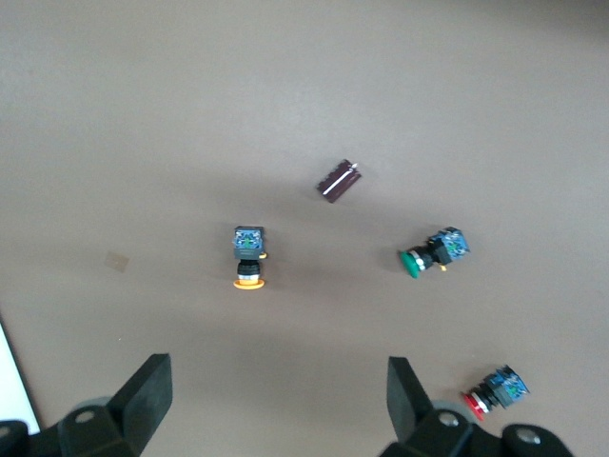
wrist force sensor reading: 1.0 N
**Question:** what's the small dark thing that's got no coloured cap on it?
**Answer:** it's a small dark rectangular block that looks like an electronic part.

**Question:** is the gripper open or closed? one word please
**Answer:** open

**Question:** tool tip to the red-capped button at (495, 390), distance please
**Answer:** 44.9 cm

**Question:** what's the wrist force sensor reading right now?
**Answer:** 1.0 N

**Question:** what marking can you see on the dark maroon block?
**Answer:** it has a thin pale stripe running along its length.

